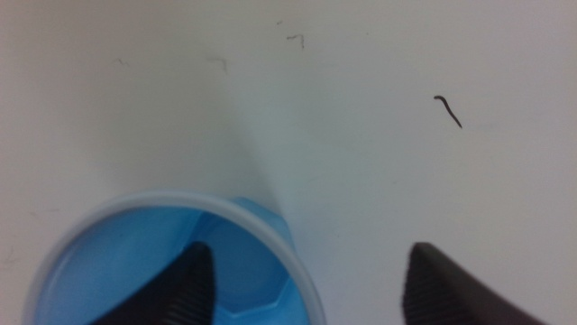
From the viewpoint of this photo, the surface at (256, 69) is 17.7 centimetres away.
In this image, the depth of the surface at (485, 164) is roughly 17.2 centimetres.
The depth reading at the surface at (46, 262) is 18.8 centimetres.
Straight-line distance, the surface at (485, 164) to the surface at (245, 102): 10.5 centimetres.
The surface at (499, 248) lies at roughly 17.2 centimetres from the camera.
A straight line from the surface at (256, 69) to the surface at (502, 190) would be 11.6 centimetres long.
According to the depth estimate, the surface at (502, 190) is 17.1 centimetres from the camera.
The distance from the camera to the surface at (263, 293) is 17.8 centimetres.
